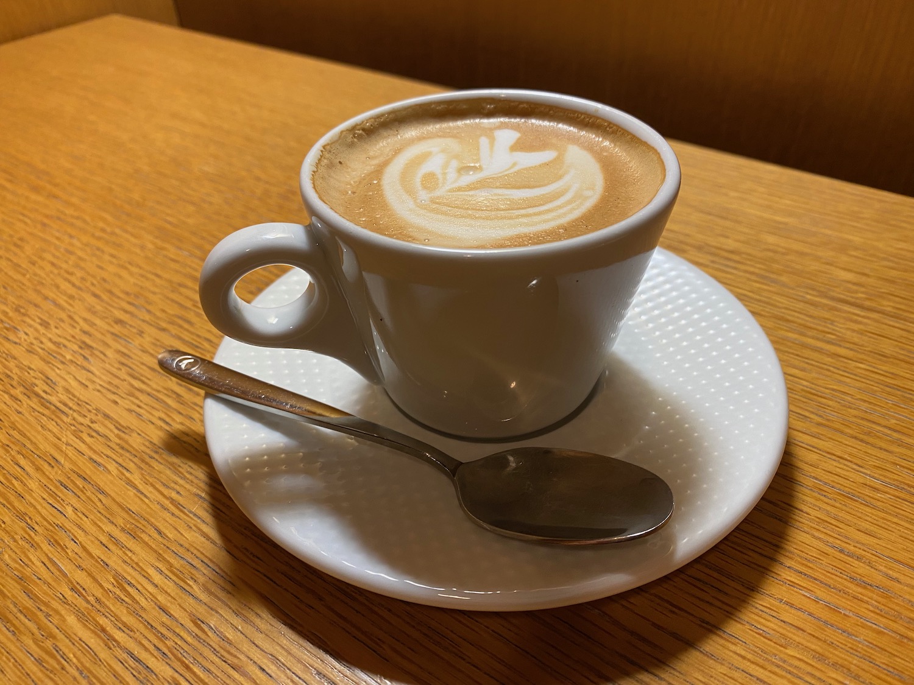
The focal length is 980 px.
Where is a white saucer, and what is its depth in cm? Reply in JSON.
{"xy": [414, 514], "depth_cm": 22.1}
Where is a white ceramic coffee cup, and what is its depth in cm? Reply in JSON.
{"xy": [449, 301], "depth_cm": 21.6}
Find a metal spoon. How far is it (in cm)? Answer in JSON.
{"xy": [484, 481], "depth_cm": 22.5}
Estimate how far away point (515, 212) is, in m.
0.24
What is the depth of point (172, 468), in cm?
24.7
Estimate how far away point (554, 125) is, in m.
0.29
